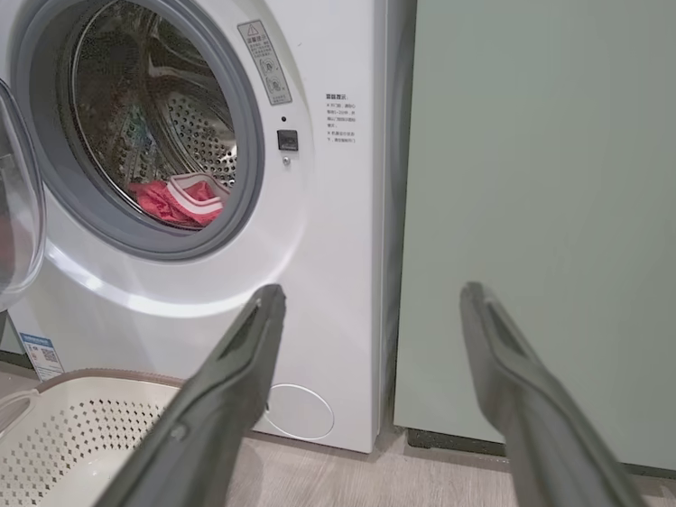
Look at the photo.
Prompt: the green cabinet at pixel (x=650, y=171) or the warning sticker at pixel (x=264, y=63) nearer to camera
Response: green cabinet

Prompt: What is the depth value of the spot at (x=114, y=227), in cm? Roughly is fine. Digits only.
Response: 66

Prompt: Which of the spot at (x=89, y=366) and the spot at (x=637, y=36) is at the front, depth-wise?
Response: spot at (x=637, y=36)

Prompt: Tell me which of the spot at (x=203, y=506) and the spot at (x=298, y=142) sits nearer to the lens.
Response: spot at (x=203, y=506)

